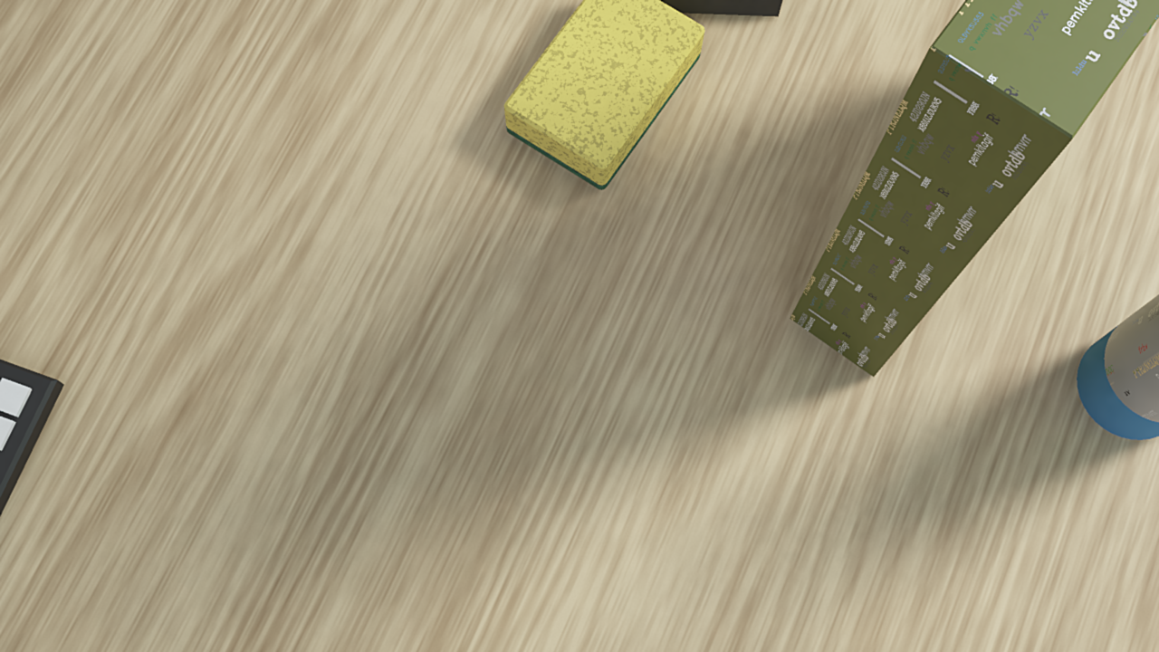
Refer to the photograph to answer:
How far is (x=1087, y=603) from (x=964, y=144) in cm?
32.2

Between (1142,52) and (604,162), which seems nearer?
(604,162)

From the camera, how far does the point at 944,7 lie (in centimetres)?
79.4

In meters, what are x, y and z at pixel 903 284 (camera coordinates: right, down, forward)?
(0.147, -0.019, 0.609)

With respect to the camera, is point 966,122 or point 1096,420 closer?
point 966,122

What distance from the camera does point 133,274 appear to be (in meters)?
0.744

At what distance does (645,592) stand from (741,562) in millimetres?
52

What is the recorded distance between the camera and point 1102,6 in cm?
45.1

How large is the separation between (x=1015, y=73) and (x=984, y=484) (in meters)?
0.324

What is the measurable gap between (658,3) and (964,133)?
1.042 feet

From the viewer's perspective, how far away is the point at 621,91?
74.1cm

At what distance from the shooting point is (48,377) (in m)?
0.714

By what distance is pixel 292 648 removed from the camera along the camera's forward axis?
685 mm

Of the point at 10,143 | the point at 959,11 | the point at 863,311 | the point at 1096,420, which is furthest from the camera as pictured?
the point at 10,143

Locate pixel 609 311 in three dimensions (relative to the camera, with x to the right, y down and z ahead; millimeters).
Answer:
(17, -8, 739)

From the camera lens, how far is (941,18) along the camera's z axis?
792mm

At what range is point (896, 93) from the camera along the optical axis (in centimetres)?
77.8
